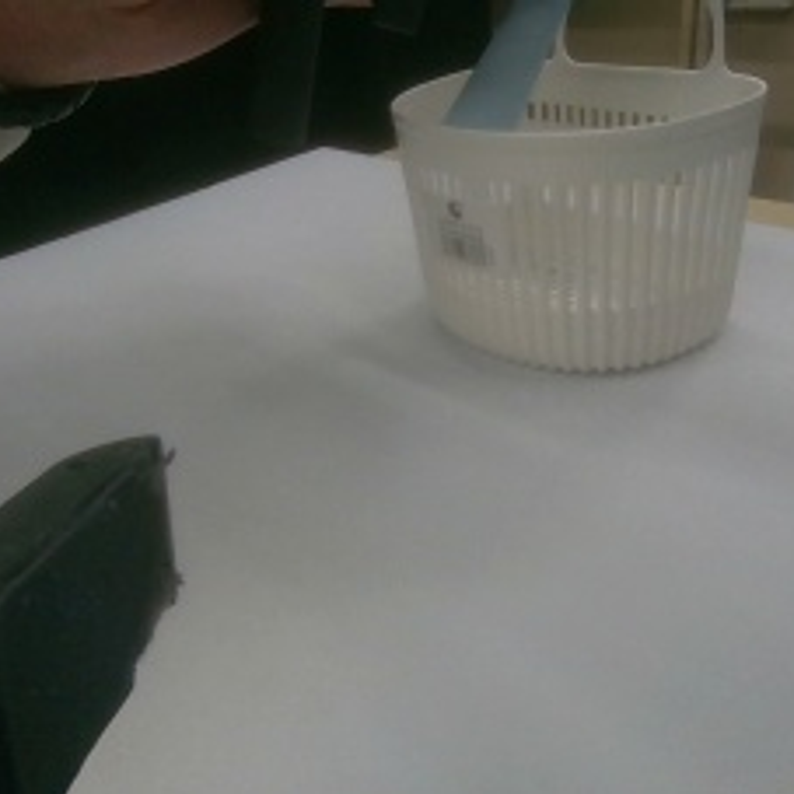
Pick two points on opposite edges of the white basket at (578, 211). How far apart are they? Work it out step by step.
True span ~ 14.0 cm
Opposite edges: (422, 257), (755, 161)
Span in the image = sqrt((755 - 422)**2 + (257 - 161)**2) = 347 px
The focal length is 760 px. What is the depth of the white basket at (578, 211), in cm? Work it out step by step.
Distance = focal length * true span / span in the image = 760 * 14.0 / 347 = 30.7 cm
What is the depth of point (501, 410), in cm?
30.9
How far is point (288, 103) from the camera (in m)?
0.305
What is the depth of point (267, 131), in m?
0.314
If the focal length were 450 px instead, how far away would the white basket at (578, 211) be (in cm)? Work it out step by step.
Distance = focal length * true span / span in the image = 450 * 14.0 / 347 = 18.2 cm
